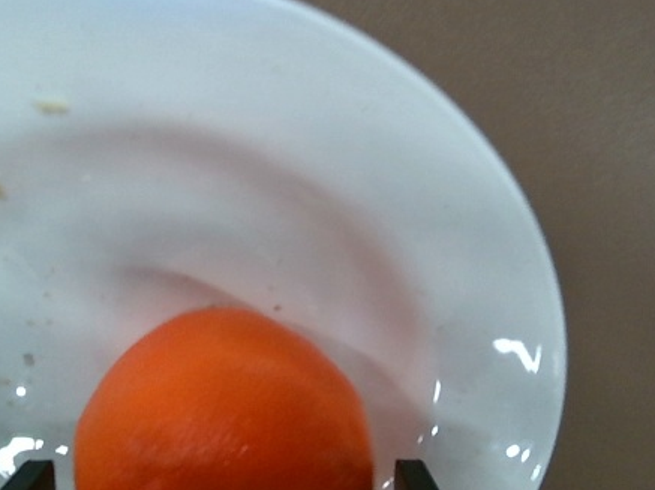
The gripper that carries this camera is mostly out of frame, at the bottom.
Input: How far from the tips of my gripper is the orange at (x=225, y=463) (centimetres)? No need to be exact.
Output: I'd put it at 5 cm.
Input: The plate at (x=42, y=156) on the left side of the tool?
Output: yes
